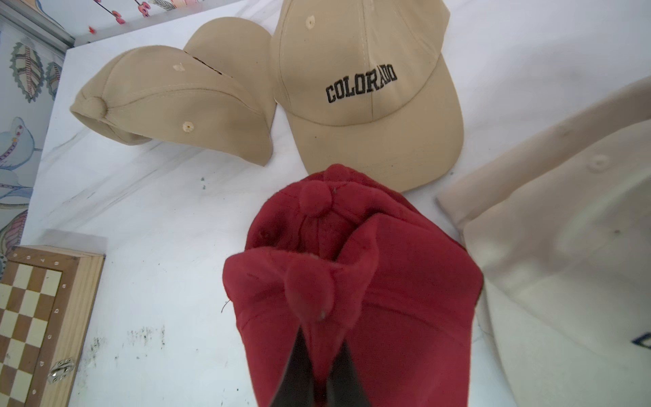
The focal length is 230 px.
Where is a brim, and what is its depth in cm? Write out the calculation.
Pixel: (403, 149)
Endpoints: (305, 166), (460, 110)
Span in pixels = √((460 − 305)² + (166 − 110)²) = 165 px
Actual span ≈ 16.3 cm
Depth = focal length × actual span / span in pixels = 230 × 16.3 / 165 = 22.7 cm
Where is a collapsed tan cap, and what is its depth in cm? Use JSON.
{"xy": [195, 96], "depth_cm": 19.5}
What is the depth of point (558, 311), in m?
0.15
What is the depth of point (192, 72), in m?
0.20
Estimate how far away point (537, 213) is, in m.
0.15
